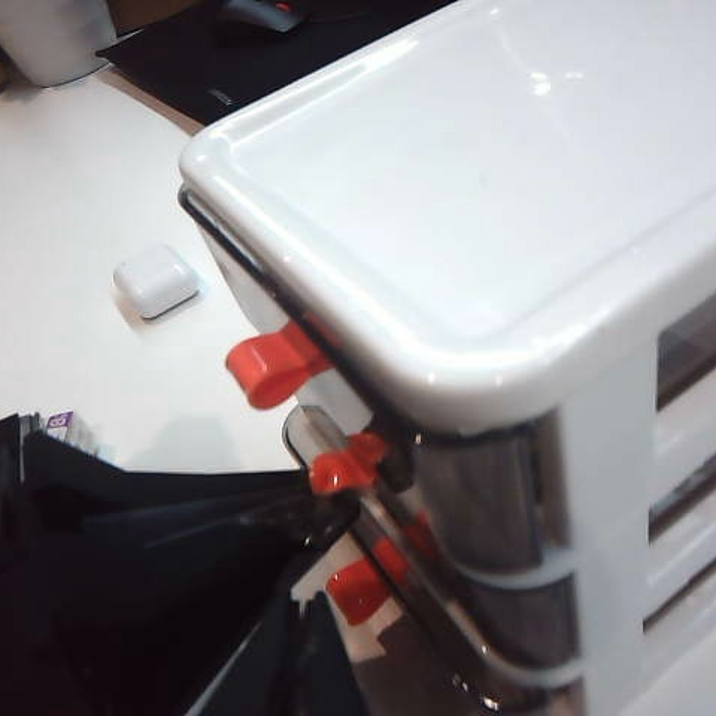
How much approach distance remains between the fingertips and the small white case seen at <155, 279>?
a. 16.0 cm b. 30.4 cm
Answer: b
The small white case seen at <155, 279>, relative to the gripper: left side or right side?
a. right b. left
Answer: b
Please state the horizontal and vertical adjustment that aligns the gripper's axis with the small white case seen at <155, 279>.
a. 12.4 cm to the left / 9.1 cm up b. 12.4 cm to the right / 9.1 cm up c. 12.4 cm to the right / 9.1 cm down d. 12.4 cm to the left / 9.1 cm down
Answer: d
